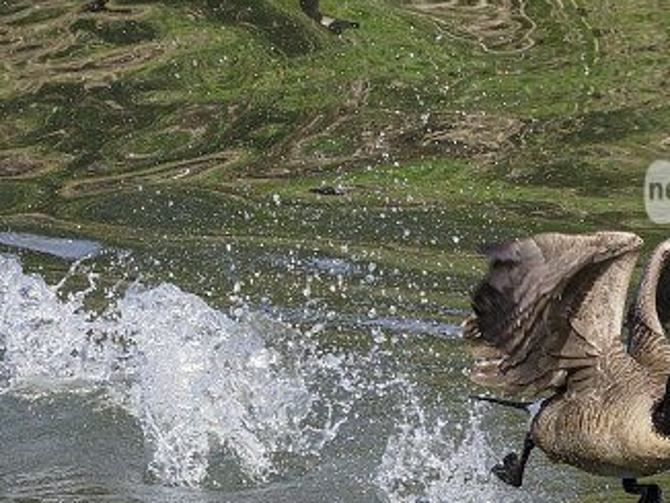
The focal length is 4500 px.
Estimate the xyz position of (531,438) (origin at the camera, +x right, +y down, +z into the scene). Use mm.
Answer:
(610, 582, 14018)

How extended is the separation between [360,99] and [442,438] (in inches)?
249

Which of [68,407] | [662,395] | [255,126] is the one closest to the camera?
[662,395]

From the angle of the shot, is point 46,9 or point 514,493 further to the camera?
point 46,9

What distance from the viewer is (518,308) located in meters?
13.3

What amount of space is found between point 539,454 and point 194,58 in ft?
24.5

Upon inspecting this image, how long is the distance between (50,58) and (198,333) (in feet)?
21.8

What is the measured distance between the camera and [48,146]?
19.9 m

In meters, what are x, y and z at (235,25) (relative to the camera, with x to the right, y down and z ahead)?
(-0.52, -1.18, 23.45)

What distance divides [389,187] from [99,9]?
525 centimetres

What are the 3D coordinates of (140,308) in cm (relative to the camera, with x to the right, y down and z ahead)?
(-70, 21, 1615)

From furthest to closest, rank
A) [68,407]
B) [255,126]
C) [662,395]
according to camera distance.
[255,126], [68,407], [662,395]

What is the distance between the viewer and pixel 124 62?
22025 millimetres

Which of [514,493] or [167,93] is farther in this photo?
[167,93]

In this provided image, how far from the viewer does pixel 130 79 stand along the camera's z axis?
70.7 feet

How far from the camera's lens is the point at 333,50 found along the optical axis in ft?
73.1

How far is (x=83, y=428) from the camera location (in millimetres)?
15367

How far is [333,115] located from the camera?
20589 millimetres

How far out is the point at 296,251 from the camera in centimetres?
1747

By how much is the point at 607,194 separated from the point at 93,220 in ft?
6.83

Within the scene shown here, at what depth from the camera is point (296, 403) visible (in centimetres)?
1522

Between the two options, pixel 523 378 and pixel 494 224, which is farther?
pixel 494 224

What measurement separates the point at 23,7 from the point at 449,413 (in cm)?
880
